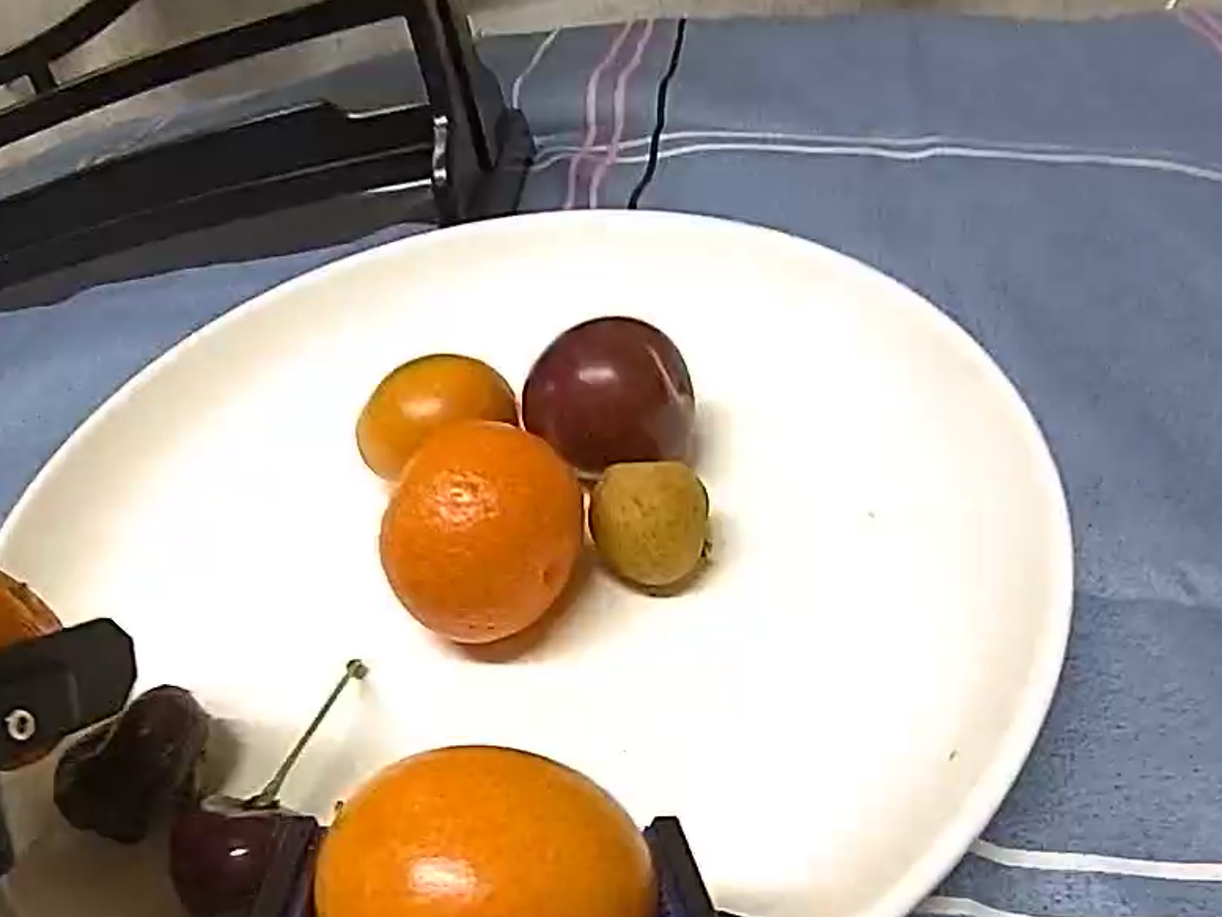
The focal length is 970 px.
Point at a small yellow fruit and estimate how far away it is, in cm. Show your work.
Position in the image: (648, 524)
Edges: (646, 463), (654, 595)
Size in the image = √((654 − 646)² + (595 − 463)²) = 132 px
Actual size ≈ 2.8 cm
Depth = focal length × actual size ÷ size in the image = 970 × 2.8 ÷ 132 = 20.6 cm
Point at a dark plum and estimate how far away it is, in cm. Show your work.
Position in the image: (612, 395)
Edges: (521, 411), (689, 379)
Size in the image = √((689 − 521)² + (411 − 379)²) = 171 px
Actual size ≈ 4.0 cm
Depth = focal length × actual size ÷ size in the image = 970 × 4.0 ÷ 171 = 22.7 cm
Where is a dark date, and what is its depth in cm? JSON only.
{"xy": [132, 760], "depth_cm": 18.1}
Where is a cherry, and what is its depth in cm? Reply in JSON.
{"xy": [231, 851], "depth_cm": 16.1}
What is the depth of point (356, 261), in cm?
29.2
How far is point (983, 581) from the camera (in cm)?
17.3
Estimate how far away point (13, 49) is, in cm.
31.9
